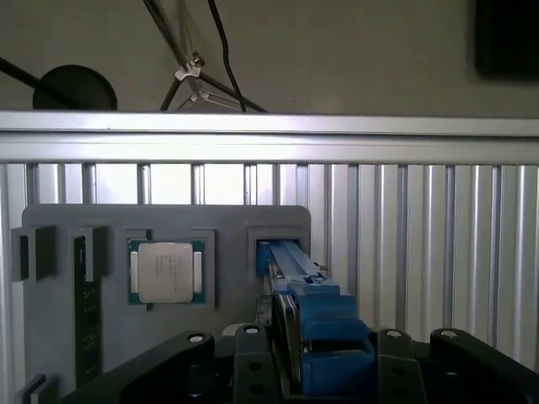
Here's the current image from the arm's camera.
To push the square chip seen at (165, 270) away from the disk, which side of the square chip seen at (165, 270) does my hand go on, left or right, from the camera's view? right
Rotate the picture so its left edge becomes the top. Is the square chip seen at (165, 270) now below or above the disk? above
If depth is the z coordinate along the optical axis, pointing away from the lens, is the depth of the disk lower than that of the square chip seen at (165, 270)? yes
